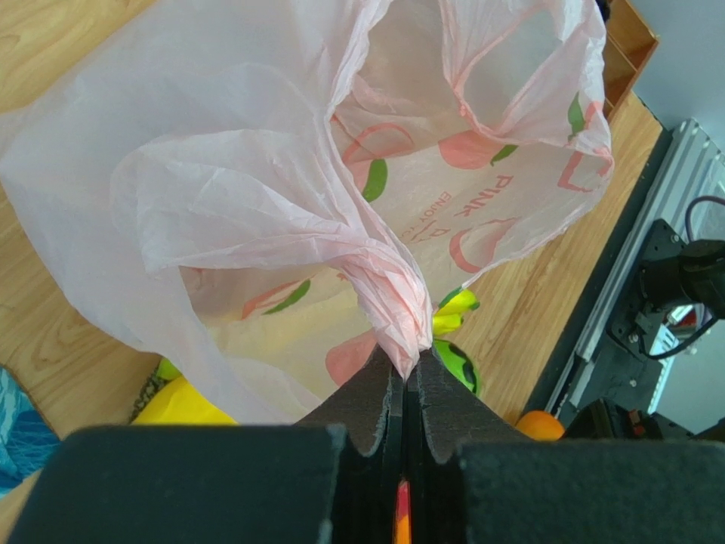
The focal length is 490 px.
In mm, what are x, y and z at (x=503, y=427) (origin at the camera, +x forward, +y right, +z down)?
(76, 22, 25)

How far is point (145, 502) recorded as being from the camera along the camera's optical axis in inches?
1.24

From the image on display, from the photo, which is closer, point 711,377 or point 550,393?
point 550,393

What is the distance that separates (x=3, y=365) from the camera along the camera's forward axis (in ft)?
1.182

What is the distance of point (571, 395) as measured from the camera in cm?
53.1

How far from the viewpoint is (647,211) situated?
639mm

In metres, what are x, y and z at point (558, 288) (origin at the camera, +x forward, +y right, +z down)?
(0.556, 0.230, 0.019)

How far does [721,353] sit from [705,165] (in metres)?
0.290

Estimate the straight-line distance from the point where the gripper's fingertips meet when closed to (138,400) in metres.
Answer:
0.288

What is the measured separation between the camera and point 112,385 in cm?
38.0

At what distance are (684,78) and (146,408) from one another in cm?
80.6

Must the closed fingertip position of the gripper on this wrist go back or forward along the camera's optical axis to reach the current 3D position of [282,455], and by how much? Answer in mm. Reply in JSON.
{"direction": "back", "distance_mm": 115}

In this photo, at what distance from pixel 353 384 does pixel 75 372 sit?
0.348m

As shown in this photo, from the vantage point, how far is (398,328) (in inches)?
4.58

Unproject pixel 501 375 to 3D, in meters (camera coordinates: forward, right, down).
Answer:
(0.505, 0.147, 0.110)

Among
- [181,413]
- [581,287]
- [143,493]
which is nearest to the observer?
[143,493]

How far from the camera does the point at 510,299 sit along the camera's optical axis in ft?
1.732

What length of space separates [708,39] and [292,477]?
83.5 cm

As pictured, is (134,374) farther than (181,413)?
Yes

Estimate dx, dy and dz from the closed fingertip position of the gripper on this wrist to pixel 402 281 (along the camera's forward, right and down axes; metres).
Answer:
(-0.029, -0.004, -0.018)

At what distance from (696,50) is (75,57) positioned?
751mm

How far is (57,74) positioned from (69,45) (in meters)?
0.028

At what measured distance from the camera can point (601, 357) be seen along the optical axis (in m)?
0.555

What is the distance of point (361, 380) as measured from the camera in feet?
0.332

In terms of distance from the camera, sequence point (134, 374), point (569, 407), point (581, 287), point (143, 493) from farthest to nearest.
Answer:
point (581, 287)
point (569, 407)
point (134, 374)
point (143, 493)

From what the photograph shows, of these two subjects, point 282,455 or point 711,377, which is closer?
point 282,455

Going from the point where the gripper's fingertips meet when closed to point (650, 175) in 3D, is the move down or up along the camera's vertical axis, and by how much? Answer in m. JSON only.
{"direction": "up", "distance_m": 0.159}
